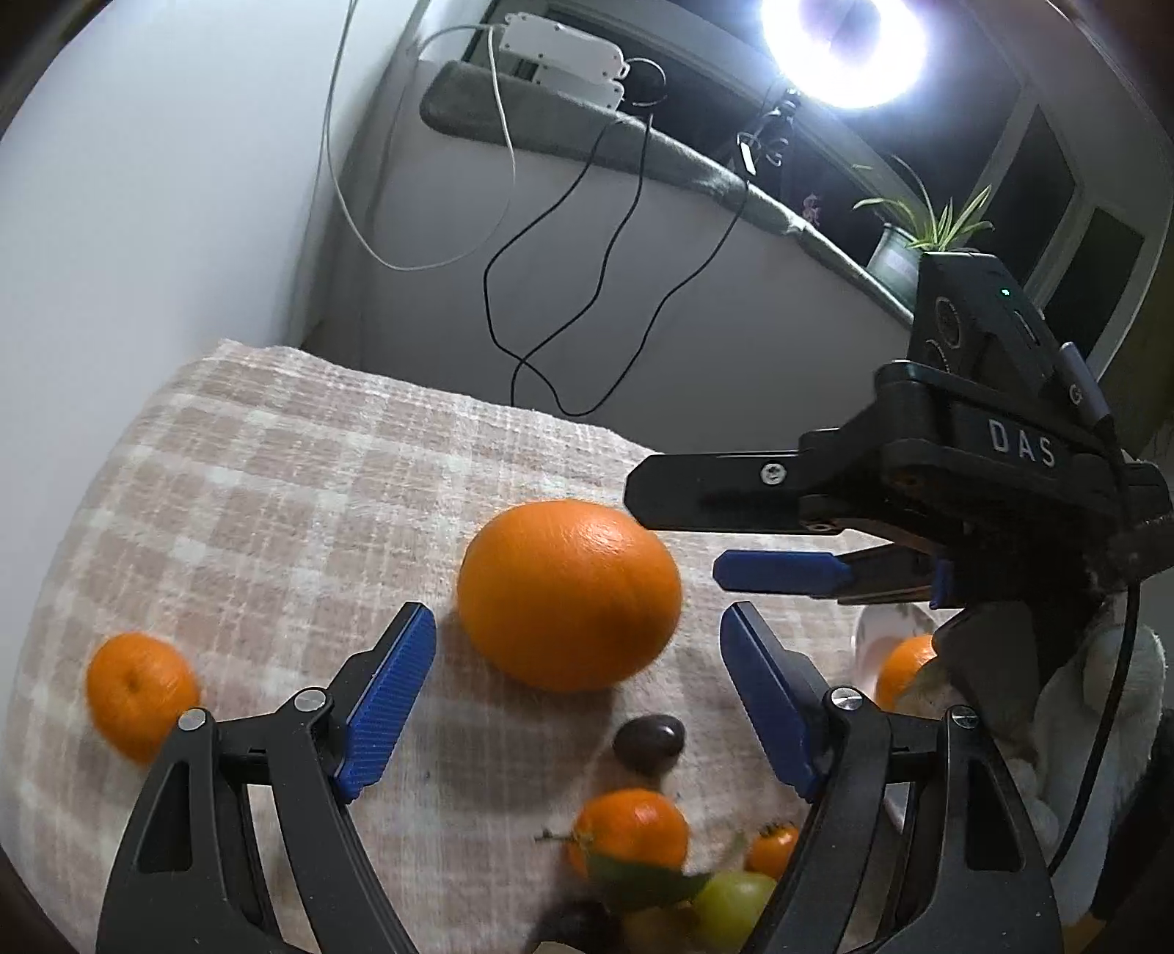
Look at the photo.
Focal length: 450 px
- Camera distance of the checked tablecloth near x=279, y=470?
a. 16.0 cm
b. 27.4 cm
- a
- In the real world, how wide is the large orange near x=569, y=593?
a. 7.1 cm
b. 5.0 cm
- a
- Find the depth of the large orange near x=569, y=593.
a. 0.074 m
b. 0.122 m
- b
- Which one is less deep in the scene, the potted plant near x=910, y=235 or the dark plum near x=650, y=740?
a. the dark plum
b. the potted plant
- a
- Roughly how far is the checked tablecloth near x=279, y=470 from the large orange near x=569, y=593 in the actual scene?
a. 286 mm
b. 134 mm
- b
